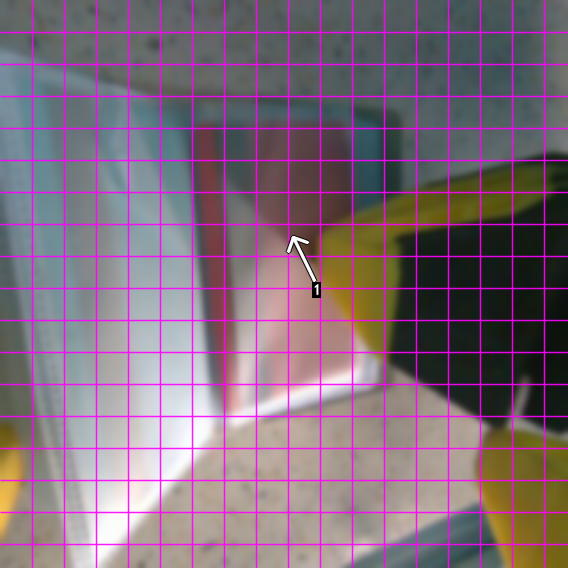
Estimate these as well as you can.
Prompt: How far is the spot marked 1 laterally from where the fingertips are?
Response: right: 14 mm

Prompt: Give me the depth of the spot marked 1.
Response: ~142 mm

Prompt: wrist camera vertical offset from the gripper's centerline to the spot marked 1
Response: up: 21 mm

